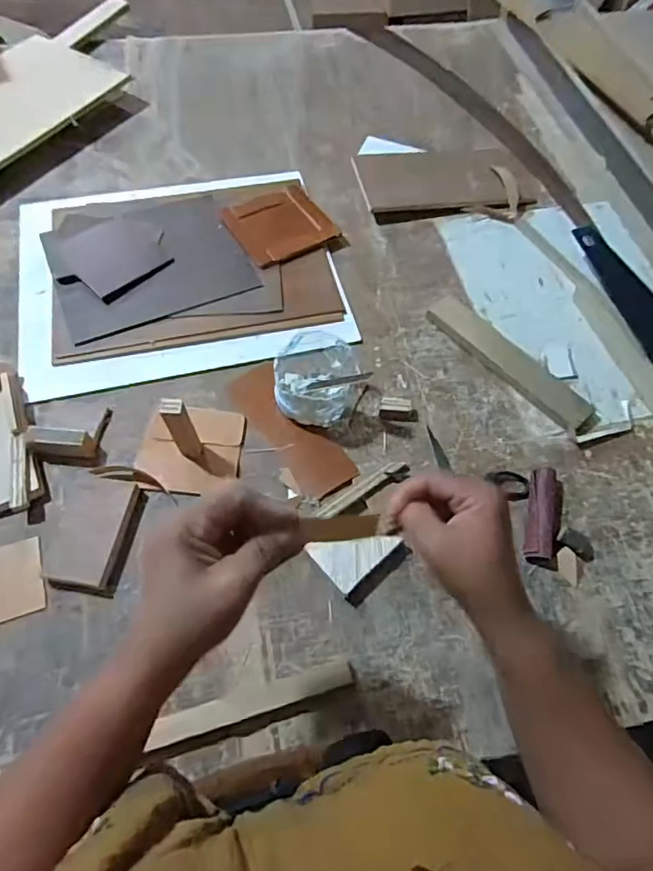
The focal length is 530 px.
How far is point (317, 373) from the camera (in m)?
0.562
